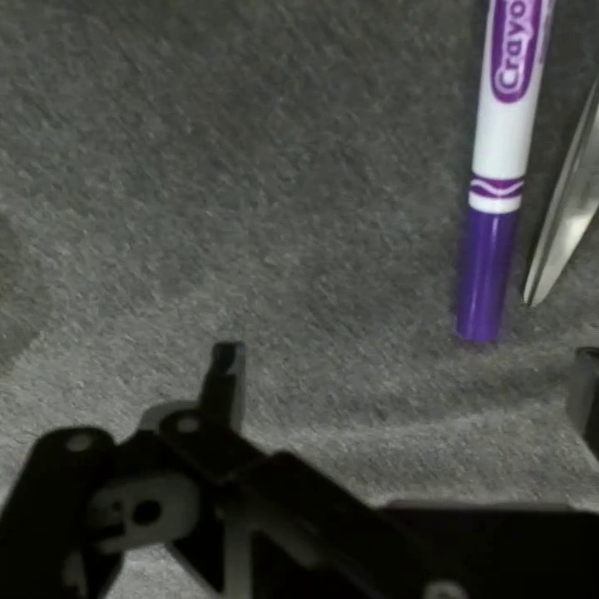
Measure the width of the purple cap from the image. Answer in inches. ~0.6 in
How far away does the purple cap sit from the point where this was shot, in inches? ~7.1 in
how far is the purple cap at column 489, row 227 from the purple-and-white marker at column 489, row 192 in real life
Answer in inches. ~0.4 in
Looking at this photo, what's the depth of the scissors, in inches? ~6.9 in
